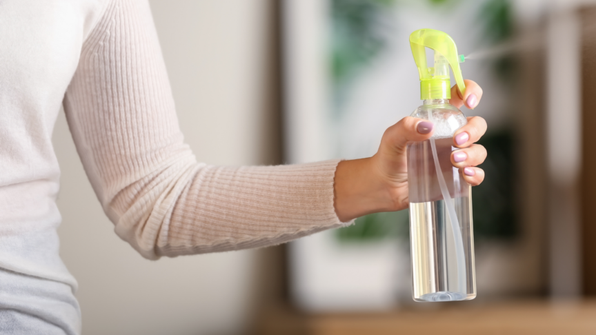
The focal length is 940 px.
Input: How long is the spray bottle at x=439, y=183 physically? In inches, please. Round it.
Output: 9 inches
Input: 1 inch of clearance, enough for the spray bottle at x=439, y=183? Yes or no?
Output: no
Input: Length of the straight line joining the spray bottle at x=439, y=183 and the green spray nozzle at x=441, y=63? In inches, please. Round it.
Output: 4 inches
